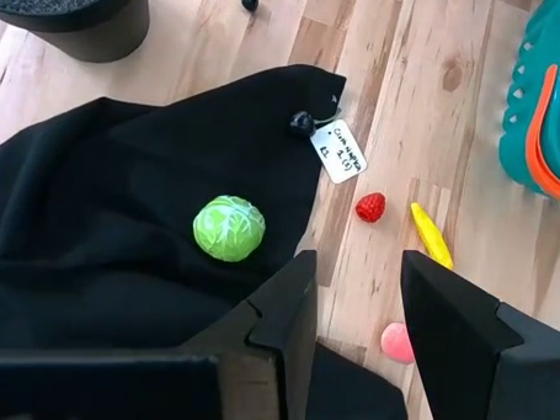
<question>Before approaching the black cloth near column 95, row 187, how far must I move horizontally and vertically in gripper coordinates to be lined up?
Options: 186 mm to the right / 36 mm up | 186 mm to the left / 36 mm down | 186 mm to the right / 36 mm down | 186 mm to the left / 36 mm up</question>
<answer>186 mm to the left / 36 mm down</answer>
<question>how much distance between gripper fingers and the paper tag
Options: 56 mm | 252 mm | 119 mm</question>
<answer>252 mm</answer>
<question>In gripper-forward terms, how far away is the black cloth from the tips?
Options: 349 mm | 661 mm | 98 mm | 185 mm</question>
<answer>185 mm</answer>
